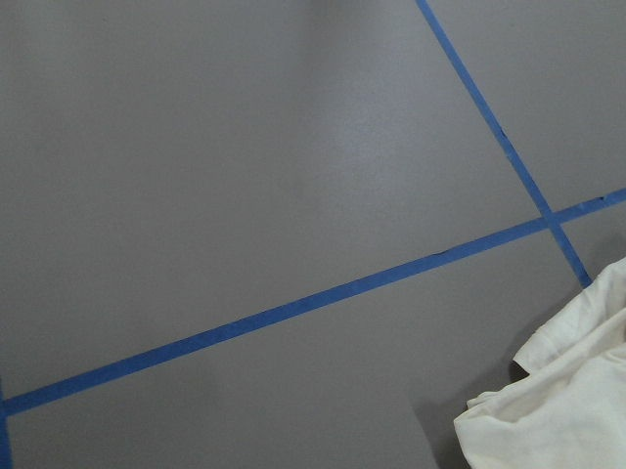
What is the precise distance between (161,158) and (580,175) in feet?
1.085

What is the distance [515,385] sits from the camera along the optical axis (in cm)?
29.3

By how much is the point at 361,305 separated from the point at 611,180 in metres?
0.237

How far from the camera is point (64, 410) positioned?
27.2cm

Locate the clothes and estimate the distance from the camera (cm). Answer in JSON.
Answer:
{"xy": [558, 409], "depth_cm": 28.7}

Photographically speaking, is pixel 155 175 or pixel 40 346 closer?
pixel 40 346

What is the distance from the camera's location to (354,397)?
0.951 feet

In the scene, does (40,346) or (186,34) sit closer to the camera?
(40,346)

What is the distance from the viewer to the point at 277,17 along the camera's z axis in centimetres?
39.9

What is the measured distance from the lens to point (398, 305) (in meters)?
0.314

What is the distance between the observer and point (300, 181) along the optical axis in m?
0.342

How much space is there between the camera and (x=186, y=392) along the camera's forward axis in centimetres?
28.2

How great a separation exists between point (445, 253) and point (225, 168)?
174 millimetres

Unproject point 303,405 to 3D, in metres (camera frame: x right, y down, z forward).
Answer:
(-0.006, 0.106, 0.285)

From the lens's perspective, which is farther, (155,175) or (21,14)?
(21,14)

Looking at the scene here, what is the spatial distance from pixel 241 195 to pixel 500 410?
0.740 feet

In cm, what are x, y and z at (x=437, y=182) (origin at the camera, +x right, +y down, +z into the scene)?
(9.6, -4.3, 35.3)

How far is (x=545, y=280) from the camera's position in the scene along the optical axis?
0.330m
